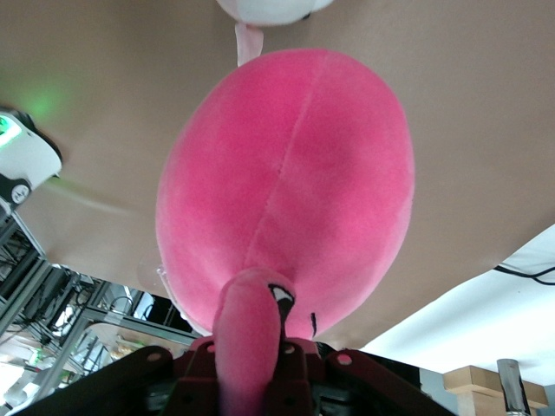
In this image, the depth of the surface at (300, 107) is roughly 16 centimetres.
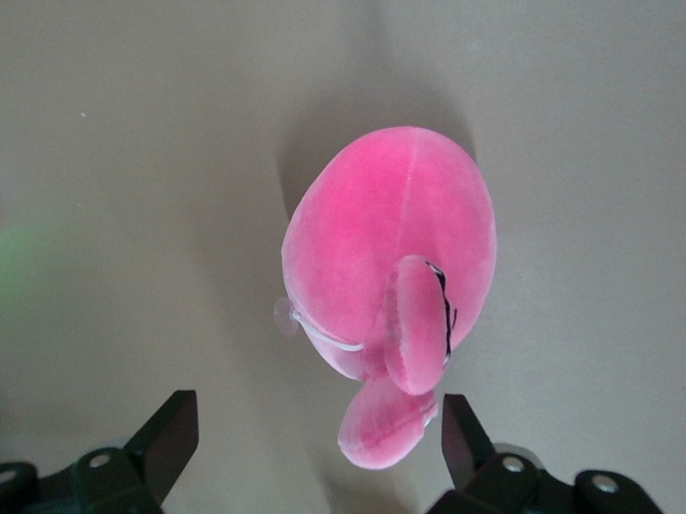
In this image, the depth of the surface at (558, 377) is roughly 39 centimetres.
